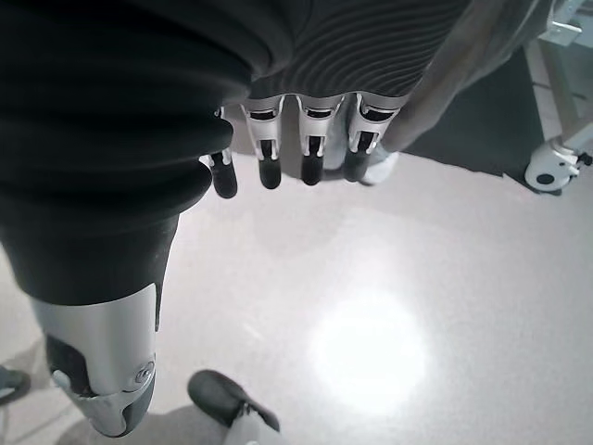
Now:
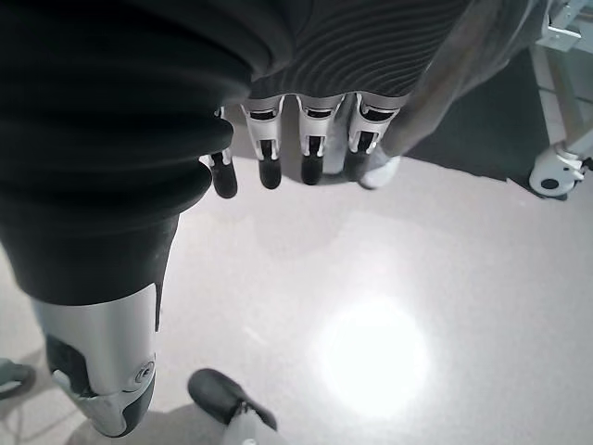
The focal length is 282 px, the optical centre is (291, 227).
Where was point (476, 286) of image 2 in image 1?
[475, 282]
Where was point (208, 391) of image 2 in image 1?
[209, 393]
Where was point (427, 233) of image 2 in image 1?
[426, 229]
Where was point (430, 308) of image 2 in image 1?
[430, 304]
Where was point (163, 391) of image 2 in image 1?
[163, 392]
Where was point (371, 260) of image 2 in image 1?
[370, 257]
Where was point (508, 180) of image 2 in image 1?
[504, 175]
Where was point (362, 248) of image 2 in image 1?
[362, 245]
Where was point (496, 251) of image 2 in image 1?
[494, 247]
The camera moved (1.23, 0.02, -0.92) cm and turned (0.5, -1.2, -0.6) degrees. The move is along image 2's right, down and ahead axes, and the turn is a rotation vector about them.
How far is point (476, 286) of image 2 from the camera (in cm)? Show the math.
In image 1: (475, 282)
Lens distortion: small
Without the rotation = (475, 282) rotated by (-0.5, 1.2, 0.6) degrees = (483, 287)
Shift in x = 483 - 476 = 7 px, too small to triangulate
Depth by eye: about 69.9 cm
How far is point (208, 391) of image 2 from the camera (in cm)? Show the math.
In image 1: (209, 393)
Lens distortion: small
Without the rotation = (209, 393) rotated by (-0.5, 1.2, 0.6) degrees = (213, 394)
Shift in x = 213 - 208 = 5 px, too small to triangulate
Depth by eye: about 55.6 cm
